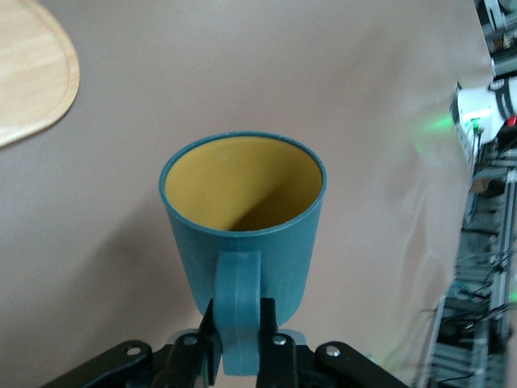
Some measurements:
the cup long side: 11.6 cm
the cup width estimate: 7.1 cm
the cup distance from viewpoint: 20.4 cm
